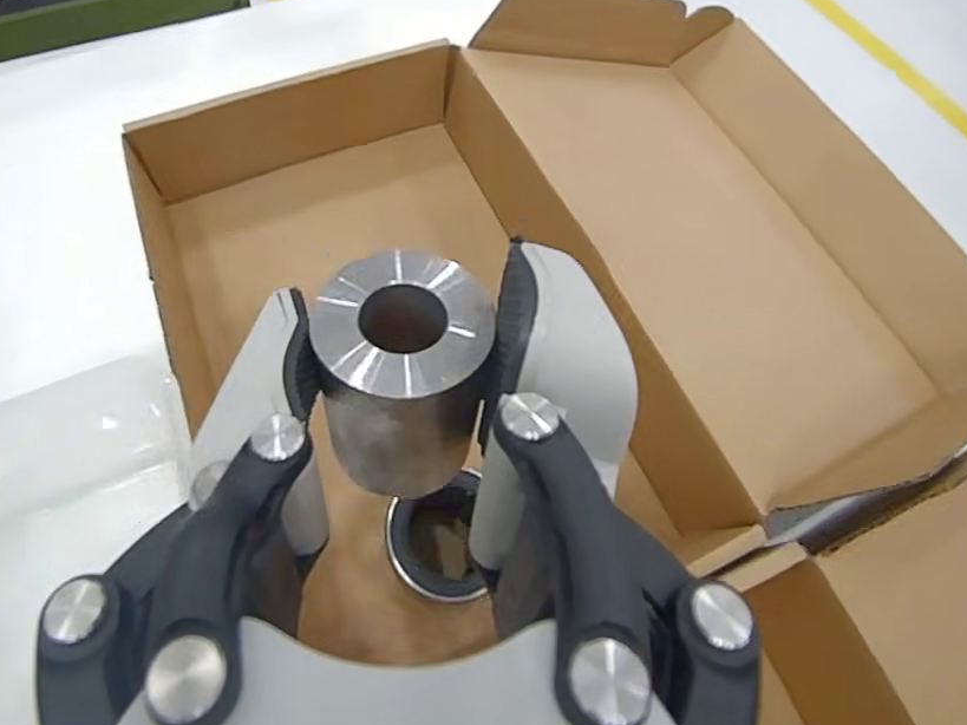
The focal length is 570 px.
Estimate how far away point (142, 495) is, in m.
0.289
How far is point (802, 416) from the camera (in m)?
0.261
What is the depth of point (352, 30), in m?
0.460
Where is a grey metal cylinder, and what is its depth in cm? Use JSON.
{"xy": [403, 326], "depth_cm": 13.2}
